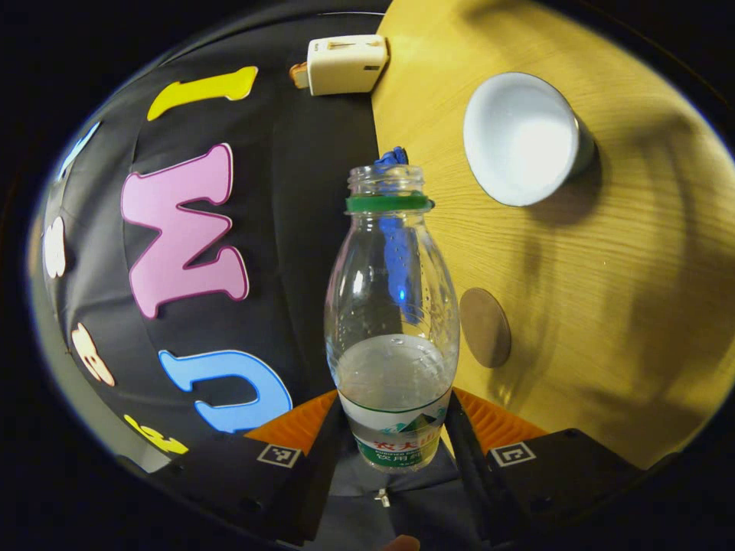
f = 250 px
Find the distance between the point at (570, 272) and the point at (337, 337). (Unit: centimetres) 14.1 centimetres.
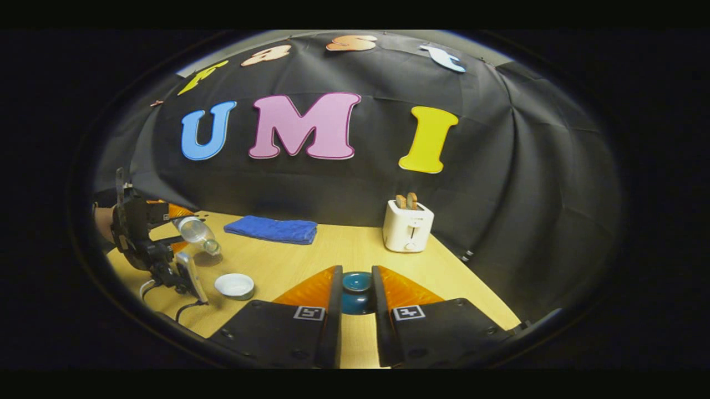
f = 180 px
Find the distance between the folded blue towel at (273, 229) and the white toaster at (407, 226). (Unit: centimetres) 48.2 centimetres.
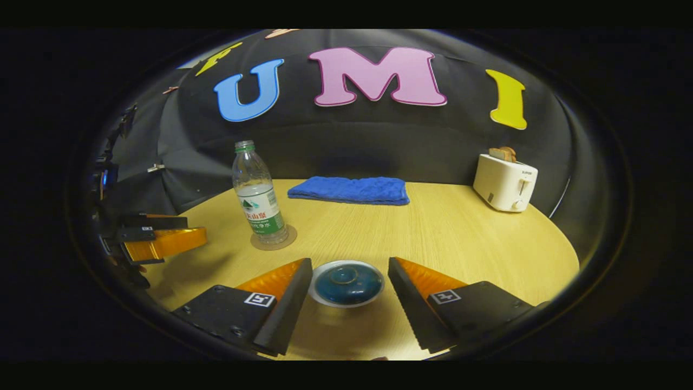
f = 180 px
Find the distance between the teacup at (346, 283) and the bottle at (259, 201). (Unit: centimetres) 19.2 centimetres.
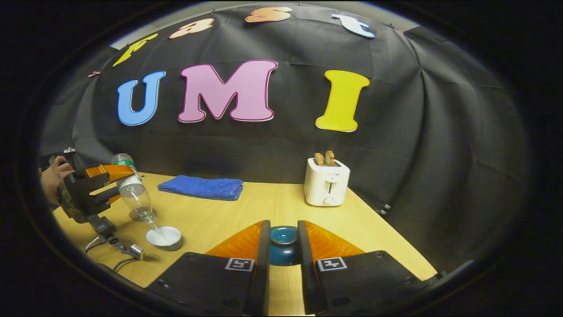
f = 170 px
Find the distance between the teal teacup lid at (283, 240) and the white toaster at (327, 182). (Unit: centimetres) 39.8 centimetres.
